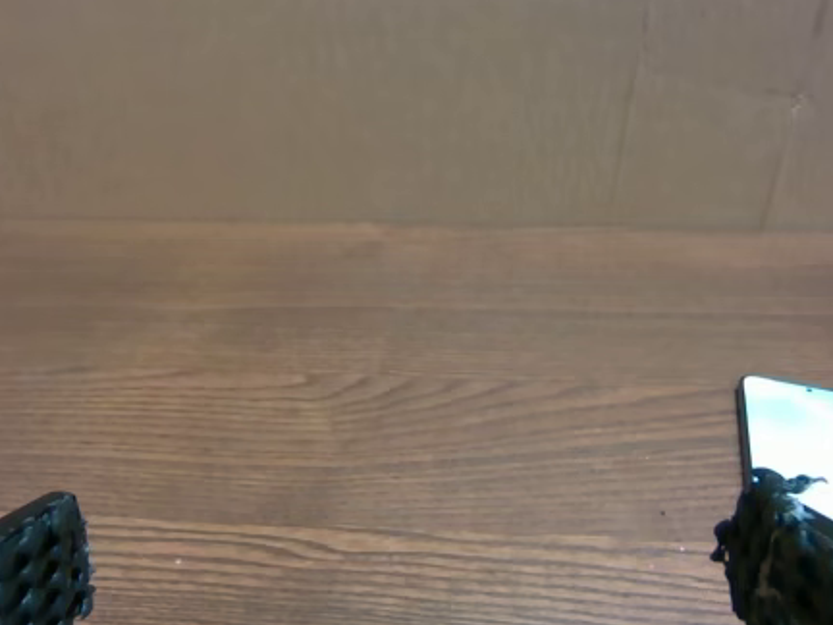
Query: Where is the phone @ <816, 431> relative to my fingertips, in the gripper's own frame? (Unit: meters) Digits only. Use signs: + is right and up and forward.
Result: 0.234, -0.141, 0.206
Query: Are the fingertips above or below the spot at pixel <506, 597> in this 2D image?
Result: above
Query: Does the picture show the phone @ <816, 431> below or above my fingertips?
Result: above
